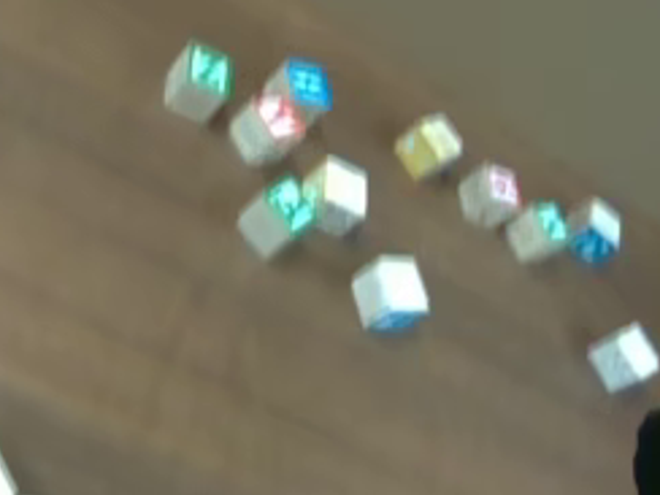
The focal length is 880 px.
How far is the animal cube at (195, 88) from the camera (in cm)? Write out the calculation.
True size ≈ 4.2 cm
Opposite edges: (183, 113), (215, 50)
Size in the image = √((215 - 183)² + (113 - 50)²) = 71 px
Distance from the camera = focal length · true size / size in the image = 880 · 4.2 / 71 = 52.1 cm
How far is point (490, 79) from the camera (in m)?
0.69
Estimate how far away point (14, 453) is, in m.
0.37
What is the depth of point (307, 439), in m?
0.45
